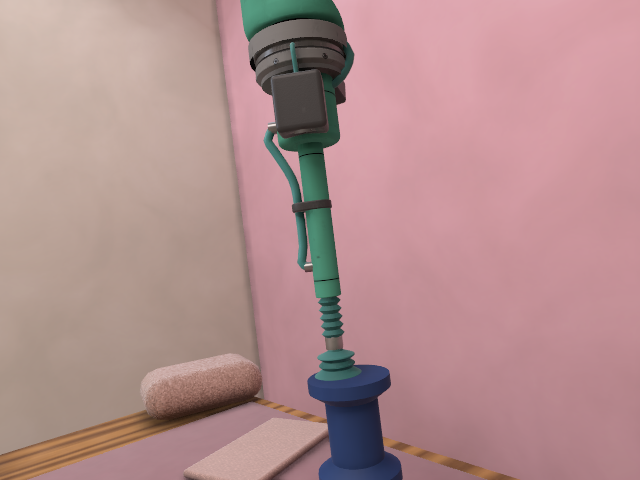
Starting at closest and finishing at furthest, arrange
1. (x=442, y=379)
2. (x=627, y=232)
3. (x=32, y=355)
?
(x=627, y=232) < (x=442, y=379) < (x=32, y=355)

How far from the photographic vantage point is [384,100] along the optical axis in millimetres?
1375

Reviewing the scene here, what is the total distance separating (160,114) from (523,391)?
63.01 inches

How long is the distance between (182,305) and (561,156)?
1.425 metres

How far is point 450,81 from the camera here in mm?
1200

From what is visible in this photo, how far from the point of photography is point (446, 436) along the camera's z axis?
130.3 cm

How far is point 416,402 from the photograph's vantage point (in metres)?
1.376

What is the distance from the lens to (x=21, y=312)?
1515 millimetres

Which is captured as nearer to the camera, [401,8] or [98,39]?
[401,8]

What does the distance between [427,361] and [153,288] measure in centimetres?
105.5

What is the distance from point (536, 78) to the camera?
3.388ft

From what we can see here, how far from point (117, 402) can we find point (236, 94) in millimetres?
1300

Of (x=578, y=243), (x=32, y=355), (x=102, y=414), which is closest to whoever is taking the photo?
(x=578, y=243)

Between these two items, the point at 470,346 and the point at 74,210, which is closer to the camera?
the point at 470,346

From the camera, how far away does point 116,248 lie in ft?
5.633

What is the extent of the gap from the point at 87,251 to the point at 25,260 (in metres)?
0.189

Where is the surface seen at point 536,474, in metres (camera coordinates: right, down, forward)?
(0.511, 0.554, 1.109)

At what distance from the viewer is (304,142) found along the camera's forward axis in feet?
1.052

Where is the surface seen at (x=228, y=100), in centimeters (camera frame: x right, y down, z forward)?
(-40.3, -61.4, 206.7)

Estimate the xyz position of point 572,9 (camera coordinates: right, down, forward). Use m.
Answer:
(0.519, -0.474, 0.965)

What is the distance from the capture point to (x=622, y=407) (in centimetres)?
95.5

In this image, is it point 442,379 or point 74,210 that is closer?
point 442,379

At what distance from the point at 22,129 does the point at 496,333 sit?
1601 mm
